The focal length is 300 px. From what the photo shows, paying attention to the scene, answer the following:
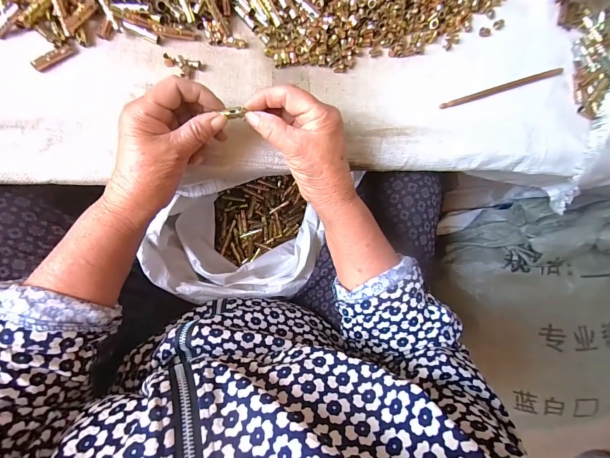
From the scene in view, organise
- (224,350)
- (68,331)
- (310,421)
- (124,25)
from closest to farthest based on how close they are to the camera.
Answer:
(310,421)
(68,331)
(224,350)
(124,25)

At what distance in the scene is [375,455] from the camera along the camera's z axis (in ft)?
0.660

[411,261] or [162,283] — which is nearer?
[411,261]

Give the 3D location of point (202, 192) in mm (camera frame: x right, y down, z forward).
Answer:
(-133, -48, 390)

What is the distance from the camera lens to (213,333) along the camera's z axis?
292 millimetres

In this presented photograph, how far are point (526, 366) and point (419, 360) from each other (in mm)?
514

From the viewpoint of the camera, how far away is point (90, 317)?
251 mm

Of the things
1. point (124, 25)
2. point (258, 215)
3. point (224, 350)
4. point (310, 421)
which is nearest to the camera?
point (310, 421)

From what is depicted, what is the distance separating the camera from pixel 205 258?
482mm

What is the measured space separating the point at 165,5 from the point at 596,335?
0.923 m

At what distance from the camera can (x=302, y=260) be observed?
0.437 meters

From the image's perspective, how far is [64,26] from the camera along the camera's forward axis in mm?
305

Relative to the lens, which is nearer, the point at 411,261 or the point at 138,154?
the point at 138,154

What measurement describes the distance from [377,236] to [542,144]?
0.257 meters

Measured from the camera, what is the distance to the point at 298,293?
16.74 inches

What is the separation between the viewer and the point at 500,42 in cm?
38.8

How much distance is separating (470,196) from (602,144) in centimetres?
26.5

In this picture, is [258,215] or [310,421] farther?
[258,215]

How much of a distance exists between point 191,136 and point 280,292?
237mm

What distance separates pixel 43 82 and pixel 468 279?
73.8 centimetres

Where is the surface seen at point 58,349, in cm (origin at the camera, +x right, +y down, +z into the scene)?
(-19.4, 9.5, 23.7)

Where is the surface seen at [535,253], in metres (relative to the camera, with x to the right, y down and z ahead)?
(0.444, 0.047, 0.580)

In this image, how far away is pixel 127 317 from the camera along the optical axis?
0.362 m
